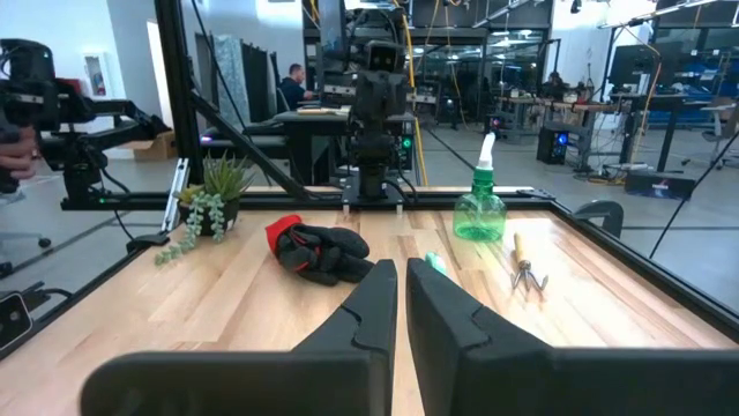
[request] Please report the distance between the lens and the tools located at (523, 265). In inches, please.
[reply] Roughly 20.3 in from the viewpoint.
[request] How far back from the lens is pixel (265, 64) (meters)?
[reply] Depth: 5.596 m.
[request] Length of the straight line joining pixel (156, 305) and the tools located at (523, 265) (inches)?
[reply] It's about 18.6 in.
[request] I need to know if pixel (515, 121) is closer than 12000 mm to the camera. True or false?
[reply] True
